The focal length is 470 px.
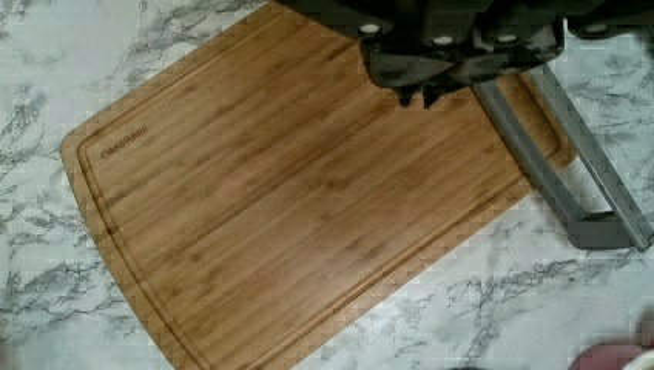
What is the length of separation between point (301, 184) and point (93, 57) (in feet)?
0.792

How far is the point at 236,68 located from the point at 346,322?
0.258 m

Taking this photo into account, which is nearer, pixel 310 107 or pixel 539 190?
pixel 539 190

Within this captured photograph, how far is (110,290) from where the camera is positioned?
427 mm

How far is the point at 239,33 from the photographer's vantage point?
465 millimetres

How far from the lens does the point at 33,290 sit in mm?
429

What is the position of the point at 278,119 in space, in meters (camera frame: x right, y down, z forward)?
(-0.052, -0.057, 0.448)

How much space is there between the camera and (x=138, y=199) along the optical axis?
43.8 cm

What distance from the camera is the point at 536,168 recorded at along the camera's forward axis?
0.410m

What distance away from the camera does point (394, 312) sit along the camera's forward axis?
0.428m

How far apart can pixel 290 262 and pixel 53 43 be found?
1.052ft

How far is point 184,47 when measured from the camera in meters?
0.464

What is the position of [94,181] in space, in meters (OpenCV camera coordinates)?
(-0.222, 0.001, 0.443)

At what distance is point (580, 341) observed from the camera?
41.5 cm

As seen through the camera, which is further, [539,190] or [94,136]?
[94,136]

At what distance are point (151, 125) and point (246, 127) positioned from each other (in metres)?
0.089
